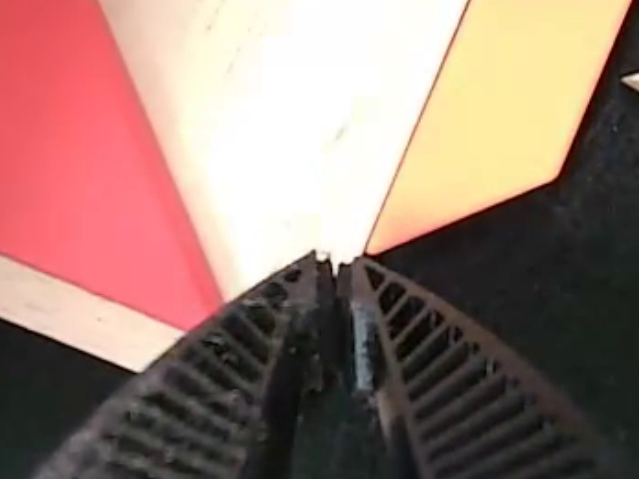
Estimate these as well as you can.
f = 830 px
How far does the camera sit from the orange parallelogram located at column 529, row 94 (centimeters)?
Approximately 14cm.
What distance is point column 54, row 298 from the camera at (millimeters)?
It's roughly 144mm from the lens.
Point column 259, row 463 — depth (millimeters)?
96mm or so.
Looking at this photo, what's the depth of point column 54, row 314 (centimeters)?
14cm, roughly.
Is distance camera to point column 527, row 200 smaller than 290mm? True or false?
true
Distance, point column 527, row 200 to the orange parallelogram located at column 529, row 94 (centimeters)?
Just about 2cm.
